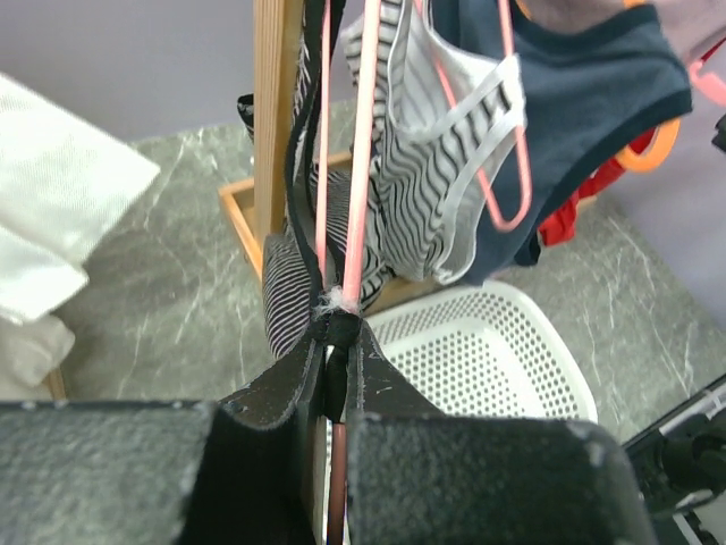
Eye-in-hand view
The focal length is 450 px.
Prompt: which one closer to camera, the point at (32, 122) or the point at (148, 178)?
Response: The point at (32, 122)

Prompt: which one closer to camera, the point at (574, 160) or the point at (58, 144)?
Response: The point at (58, 144)

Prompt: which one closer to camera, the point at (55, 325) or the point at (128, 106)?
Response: The point at (55, 325)

